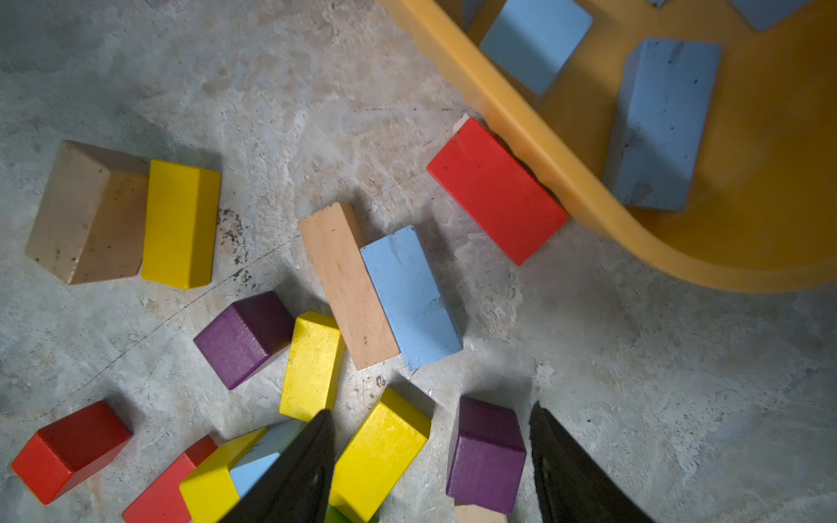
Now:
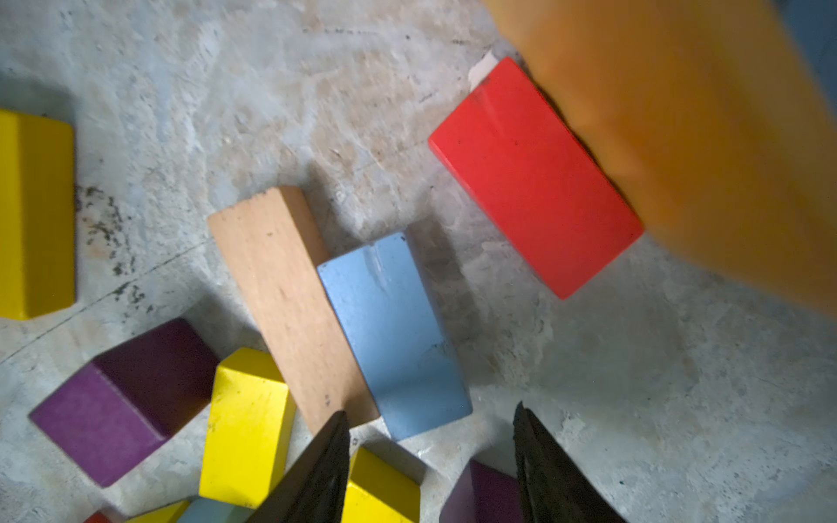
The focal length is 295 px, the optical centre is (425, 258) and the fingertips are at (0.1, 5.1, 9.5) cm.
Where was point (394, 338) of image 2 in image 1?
[408, 294]
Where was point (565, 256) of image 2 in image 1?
[517, 236]
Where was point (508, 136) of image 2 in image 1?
[474, 162]
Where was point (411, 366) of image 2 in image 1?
[419, 314]
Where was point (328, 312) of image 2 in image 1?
[367, 279]
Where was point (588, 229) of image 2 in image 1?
[530, 218]
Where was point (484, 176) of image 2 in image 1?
[462, 187]
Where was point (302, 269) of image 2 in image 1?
[351, 251]
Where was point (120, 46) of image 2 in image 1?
[251, 127]
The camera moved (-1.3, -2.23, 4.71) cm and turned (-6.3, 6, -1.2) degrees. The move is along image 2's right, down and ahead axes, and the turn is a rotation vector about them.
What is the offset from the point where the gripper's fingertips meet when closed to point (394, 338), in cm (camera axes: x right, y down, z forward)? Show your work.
Same point in image 1: (408, 294)
Lens distortion: small
Corrected for the turn = (408, 294) rotated by (6.3, -6, 1.2) degrees = (376, 261)
Parallax in y = 261 - 338 = -77 px
Pixels from centre = 261 - 258 = 3 px
Depth = (focal length · move down - pixels from centre · move ahead) / parallax = (295 · (-2.23) - 3 · 4.71) / (-77) = (-657.85 - 14.13) / (-77) = -671.98 / (-77) = 8.7 cm
Right of the camera ≈ -0.9 cm
Down from the camera ≈ 2.2 cm
Offset = (right, down, depth) - fingertips = (-0.9, 2.2, 8.7) - (0.1, 5.1, 9.5) = (-1.0, -2.9, -0.8) cm
Between the fingers? no
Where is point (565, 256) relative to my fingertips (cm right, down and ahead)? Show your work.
Same point in image 1: (517, 236)
Lens distortion: small
Corrected for the turn = (517, 236) rotated by (6.3, -6, 1.2) degrees = (486, 206)
Parallax in x = 486 - 565 = -79 px
Pixels from centre = 486 - 425 = 61 px
Depth = (focal length · move right - pixels from centre · move ahead) / parallax = (295 · (-1.3) - 61 · 4.71) / (-79) = (-383.5 - 287.31) / (-79) = -670.81 / (-79) = 8.5 cm
Right of the camera = (x - centre x) · depth / focal length = (565 - 425) · 8.5 / 295 = 4.0 cm
Down from the camera = (y - centre y) · depth / focal length = (256 - 258) · 8.5 / 295 = -0.1 cm
Offset = (right, down, depth) - fingertips = (4.0, -0.1, 8.5) - (0.1, 5.1, 9.5) = (3.9, -5.2, -1.0) cm
Between the fingers? no
